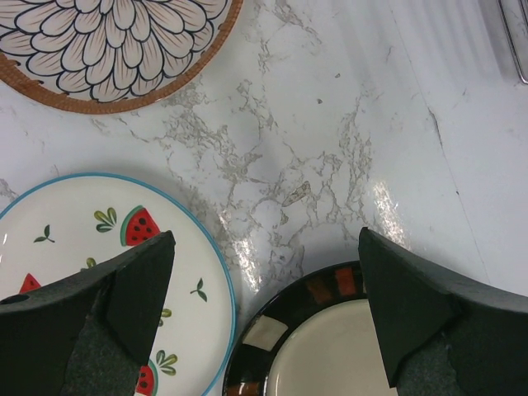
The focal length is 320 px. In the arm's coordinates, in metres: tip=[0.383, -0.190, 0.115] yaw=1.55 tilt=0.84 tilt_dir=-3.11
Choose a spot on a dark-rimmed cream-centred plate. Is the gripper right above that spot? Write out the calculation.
Dark-rimmed cream-centred plate: pixel (330, 346)
Going straight down, the gripper lands at: (275, 218)
Gap right in the picture ≈ 0.042 m
Gap up in the picture ≈ -0.099 m
Picture right, in the arm's axes = (cos(yaw), sin(yaw)) = (cos(1.55), sin(1.55)) = (0.021, 1.000)
Picture up, in the arm's axes = (-sin(yaw), cos(yaw)) = (-1.000, 0.021)
Move = gap right × picture right + gap up × picture up = 0.042 × (0.021, 1.000) + (-0.099) × (-1.000, 0.021) = (0.100, 0.040) m
Goal = tip + move = (0.383, -0.190) + (0.100, 0.040) = (0.483, -0.150) m
Length of the move = √(0.100² + 0.040²) = 0.108 m
Lined up (within 0.02 m)? 0.108 ≥ 0.02, so no
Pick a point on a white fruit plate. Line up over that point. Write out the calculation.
White fruit plate: pixel (83, 240)
Going straight down, the gripper lands at: (275, 218)
Gap right in the picture ≈ -0.152 m
Gap up in the picture ≈ -0.017 m
Picture right, in the arm's axes = (cos(yaw), sin(yaw)) = (cos(1.55), sin(1.55)) = (0.021, 1.000)
Picture up, in the arm's axes = (-sin(yaw), cos(yaw)) = (-1.000, 0.021)
Move = gap right × picture right + gap up × picture up = -0.152 × (0.021, 1.000) + (-0.017) × (-1.000, 0.021) = (0.014, -0.152) m
Goal = tip + move = (0.383, -0.190) + (0.014, -0.152) = (0.397, -0.342) m
Length of the move = √(0.014² + (-0.152)²) = 0.153 m
Already lined up (within 0.02 m)? 0.153 ≥ 0.02, so no
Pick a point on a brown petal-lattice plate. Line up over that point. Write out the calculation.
Brown petal-lattice plate: pixel (116, 41)
Going straight down, the gripper lands at: (275, 218)
Gap right in the picture ≈ -0.115 m
Gap up in the picture ≈ 0.131 m
Picture right, in the arm's axes = (cos(yaw), sin(yaw)) = (cos(1.55), sin(1.55)) = (0.021, 1.000)
Picture up, in the arm's axes = (-sin(yaw), cos(yaw)) = (-1.000, 0.021)
Move = gap right × picture right + gap up × picture up = -0.115 × (0.021, 1.000) + 0.131 × (-1.000, 0.021) = (-0.133, -0.112) m
Goal = tip + move = (0.383, -0.190) + (-0.133, -0.112) = (0.250, -0.302) m
Length of the move = √((-0.133)² + (-0.112)²) = 0.174 m
Already lined up (within 0.02 m)? 0.174 ≥ 0.02, so no
